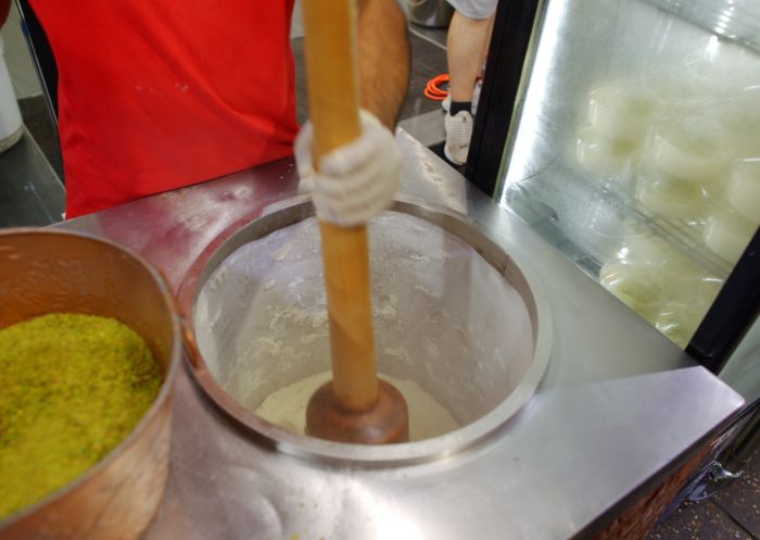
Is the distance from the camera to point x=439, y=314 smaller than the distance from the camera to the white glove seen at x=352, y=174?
no

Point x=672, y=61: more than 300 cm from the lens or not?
no

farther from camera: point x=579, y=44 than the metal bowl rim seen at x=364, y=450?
yes

